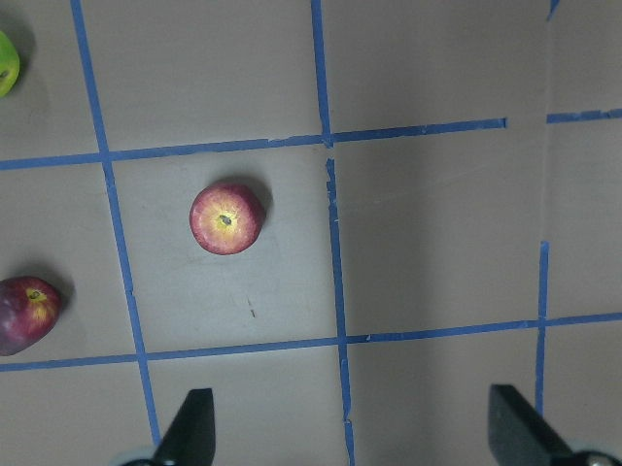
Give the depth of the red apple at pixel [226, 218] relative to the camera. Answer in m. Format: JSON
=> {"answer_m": 0.456}
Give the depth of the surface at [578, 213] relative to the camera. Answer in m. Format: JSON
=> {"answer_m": 0.518}
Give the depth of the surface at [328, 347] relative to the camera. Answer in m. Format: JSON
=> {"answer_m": 0.564}
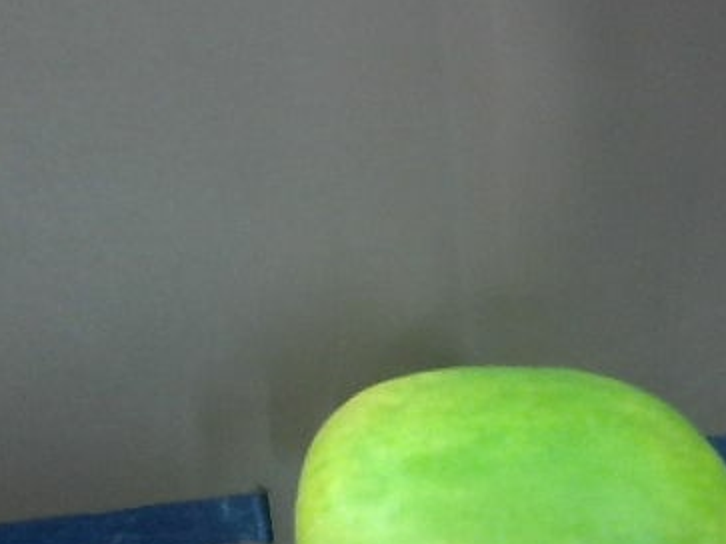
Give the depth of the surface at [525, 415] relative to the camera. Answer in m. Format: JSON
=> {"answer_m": 0.147}
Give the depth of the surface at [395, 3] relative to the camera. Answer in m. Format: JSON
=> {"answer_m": 0.173}
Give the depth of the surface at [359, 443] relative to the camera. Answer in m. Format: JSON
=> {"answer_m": 0.151}
